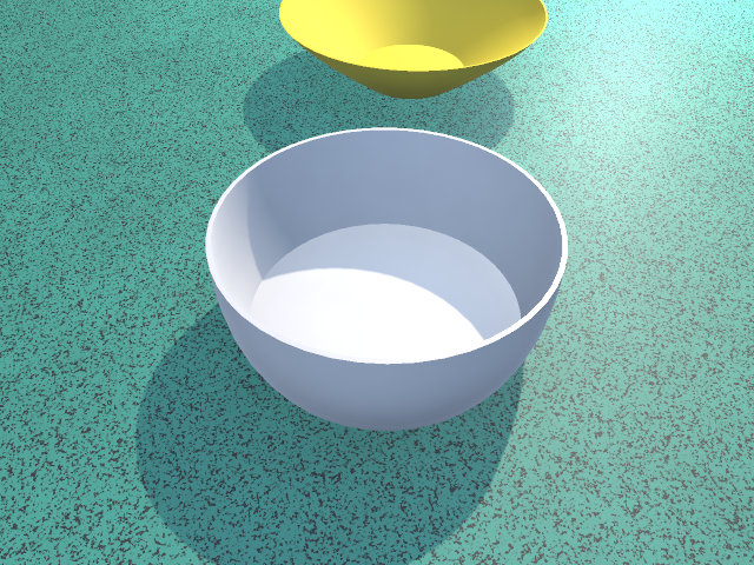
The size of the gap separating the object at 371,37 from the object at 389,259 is 7.1 cm.
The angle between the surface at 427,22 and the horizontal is 39 deg.
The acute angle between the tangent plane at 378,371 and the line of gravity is 0 deg.
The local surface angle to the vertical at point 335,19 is 49 deg.
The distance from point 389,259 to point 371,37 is 23.2 cm.
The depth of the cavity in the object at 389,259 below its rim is 5.1 cm.
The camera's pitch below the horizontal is 45 deg.
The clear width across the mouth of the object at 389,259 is 14.0 cm.
